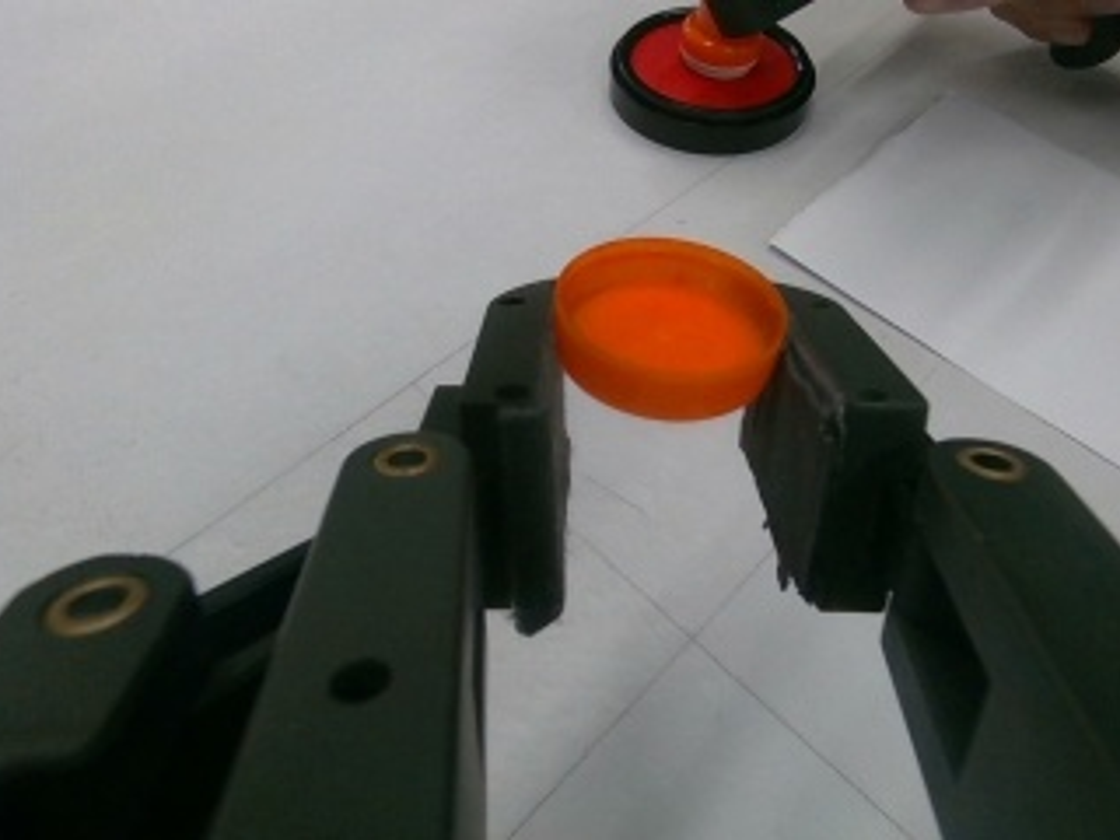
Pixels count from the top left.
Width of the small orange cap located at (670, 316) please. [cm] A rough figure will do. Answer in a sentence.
The estimated width of the small orange cap located at (670, 316) is 3 centimetres.
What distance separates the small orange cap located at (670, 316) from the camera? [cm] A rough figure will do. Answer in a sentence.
As far as I can tell, the small orange cap located at (670, 316) is 11 centimetres from the camera.
